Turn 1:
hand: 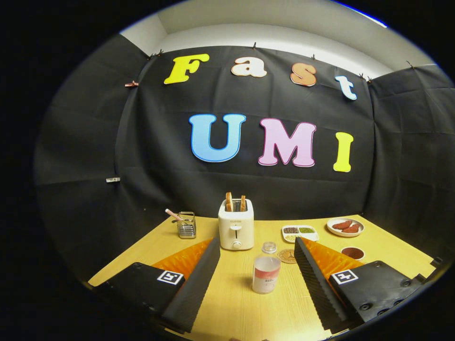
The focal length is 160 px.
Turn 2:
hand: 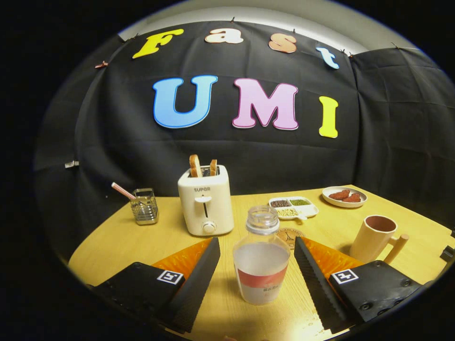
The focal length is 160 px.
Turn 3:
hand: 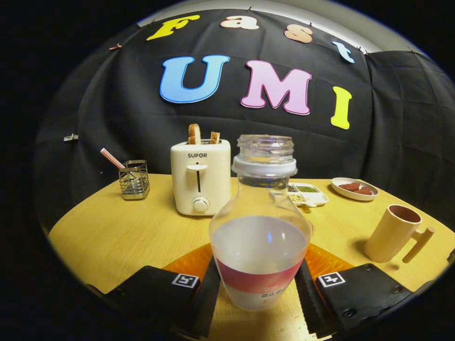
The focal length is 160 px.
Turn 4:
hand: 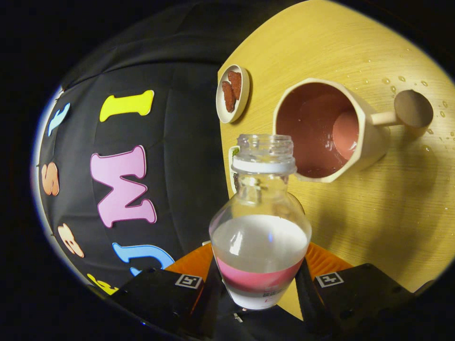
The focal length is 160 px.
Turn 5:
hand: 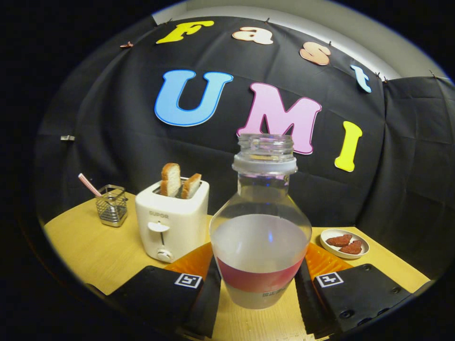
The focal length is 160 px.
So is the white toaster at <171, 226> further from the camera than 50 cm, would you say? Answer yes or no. No.
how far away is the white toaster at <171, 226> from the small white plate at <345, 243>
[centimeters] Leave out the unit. 52.4
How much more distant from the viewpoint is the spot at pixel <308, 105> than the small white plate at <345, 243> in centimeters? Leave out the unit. 23.3
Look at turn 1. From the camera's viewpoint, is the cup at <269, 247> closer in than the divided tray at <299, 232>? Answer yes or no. Yes.
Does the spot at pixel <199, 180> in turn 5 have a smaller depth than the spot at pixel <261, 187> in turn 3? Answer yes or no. No.
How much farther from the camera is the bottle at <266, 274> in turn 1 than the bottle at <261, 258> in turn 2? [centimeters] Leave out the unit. 12.7
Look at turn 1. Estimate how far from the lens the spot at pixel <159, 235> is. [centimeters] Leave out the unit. 56.0
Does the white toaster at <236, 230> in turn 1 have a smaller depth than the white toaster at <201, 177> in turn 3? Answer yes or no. No.
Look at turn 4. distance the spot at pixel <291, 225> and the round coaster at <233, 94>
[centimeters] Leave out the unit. 42.9
